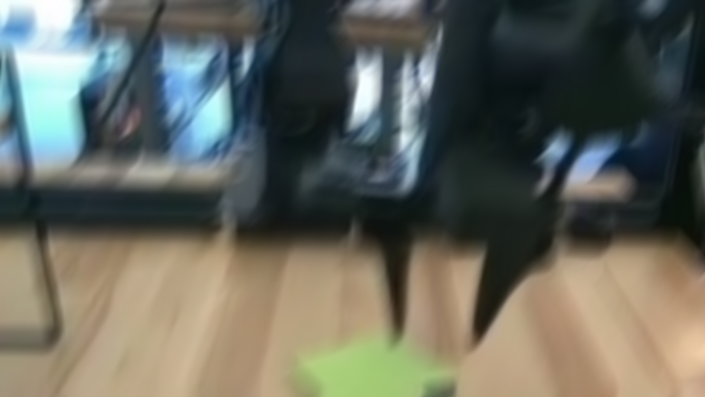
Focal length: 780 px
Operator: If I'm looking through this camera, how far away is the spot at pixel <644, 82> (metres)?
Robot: around 0.356 m
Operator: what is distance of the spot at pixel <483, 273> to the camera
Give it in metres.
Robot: around 0.462 m
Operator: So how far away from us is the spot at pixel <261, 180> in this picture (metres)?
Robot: around 0.757 m
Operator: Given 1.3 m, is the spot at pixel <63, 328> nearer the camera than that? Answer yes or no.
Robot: yes
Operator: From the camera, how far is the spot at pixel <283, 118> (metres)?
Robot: around 0.672 m
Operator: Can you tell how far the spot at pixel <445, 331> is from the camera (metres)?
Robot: around 0.544 m
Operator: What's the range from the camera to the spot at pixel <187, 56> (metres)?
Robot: around 2.192 m
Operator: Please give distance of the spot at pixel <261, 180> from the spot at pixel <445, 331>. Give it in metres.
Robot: around 0.280 m
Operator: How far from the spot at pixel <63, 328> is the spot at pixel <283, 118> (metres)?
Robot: around 0.236 m
